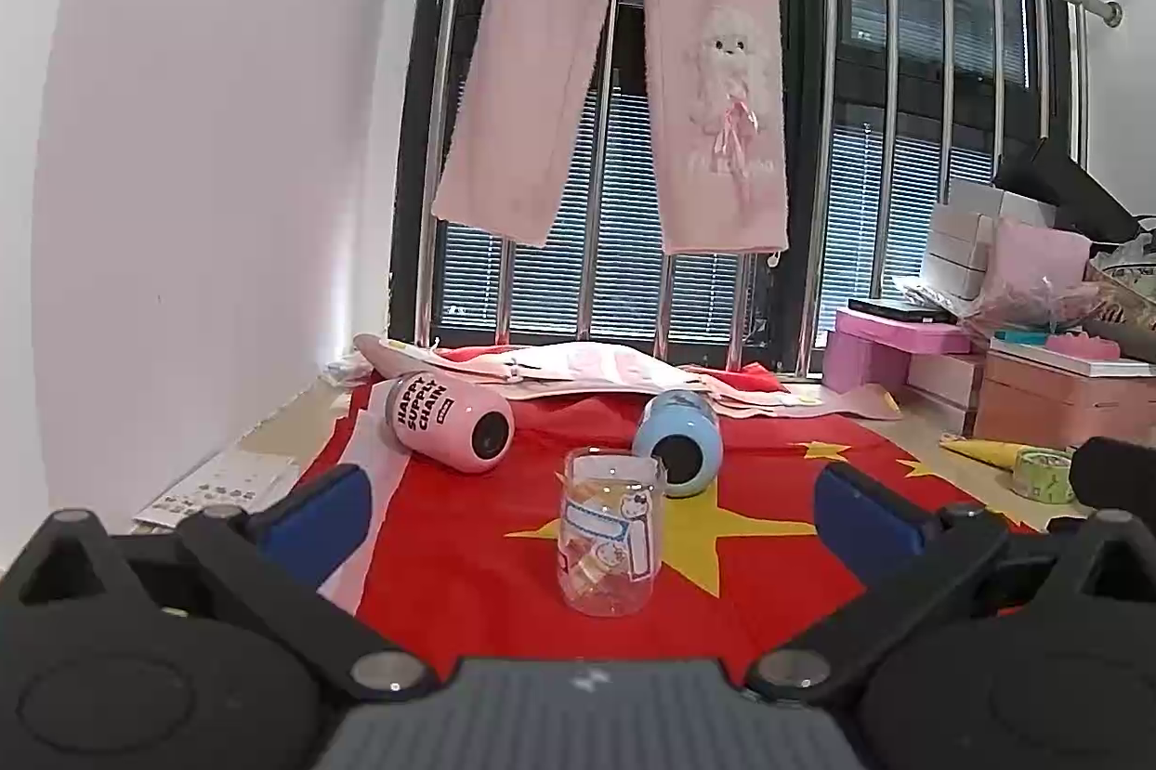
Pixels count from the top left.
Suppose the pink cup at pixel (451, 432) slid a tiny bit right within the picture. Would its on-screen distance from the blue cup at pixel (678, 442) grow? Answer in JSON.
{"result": "no"}
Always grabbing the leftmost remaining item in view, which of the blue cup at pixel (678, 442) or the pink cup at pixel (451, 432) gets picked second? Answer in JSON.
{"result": "the blue cup"}
